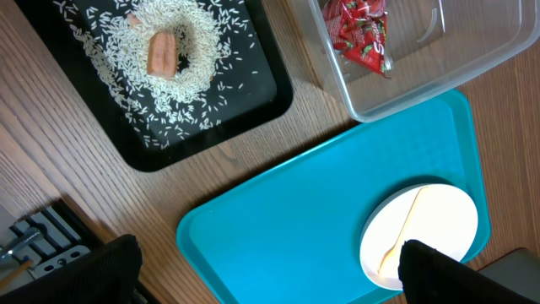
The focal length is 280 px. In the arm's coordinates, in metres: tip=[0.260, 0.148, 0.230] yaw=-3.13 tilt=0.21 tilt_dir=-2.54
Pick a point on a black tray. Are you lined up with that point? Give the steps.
Black tray: pixel (250, 111)
Going straight down, the gripper lands at: (235, 114)
Gap right in the image ≈ 0.017 m
Gap up in the image ≈ 0.003 m
Image right, in the arm's axes = (cos(yaw), sin(yaw)) = (cos(-3.13), sin(-3.13)) = (-1.000, -0.012)
Image up, in the arm's axes = (-sin(yaw), cos(yaw)) = (0.012, -1.000)
Move = gap right × image right + gap up × image up = 0.017 × (-1.000, -0.012) + 0.003 × (0.012, -1.000) = (-0.017, -0.003) m
New position = tip + move = (0.260, 0.148) + (-0.017, -0.003) = (0.243, 0.145) m
Distance to move = √((-0.017)² + (-0.003)²) = 0.017 m
Lined up (within 0.02 m)? 0.017 < 0.02, so yes
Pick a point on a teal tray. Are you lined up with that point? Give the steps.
Teal tray: pixel (268, 240)
Going straight down, the gripper lands at: (235, 114)
Gap right in the image ≈ 0.040 m
Gap up in the image ≈ -0.179 m
Image right, in the arm's axes = (cos(yaw), sin(yaw)) = (cos(-3.13), sin(-3.13)) = (-1.000, -0.012)
Image up, in the arm's axes = (-sin(yaw), cos(yaw)) = (0.012, -1.000)
Move = gap right × image right + gap up × image up = 0.040 × (-1.000, -0.012) + (-0.179) × (0.012, -1.000) = (-0.042, 0.179) m
New position = tip + move = (0.260, 0.148) + (-0.042, 0.179) = (0.218, 0.327) m
Distance to move = √((-0.042)² + 0.179²) = 0.184 m
Lined up (within 0.02 m)? 0.184 ≥ 0.02, so no
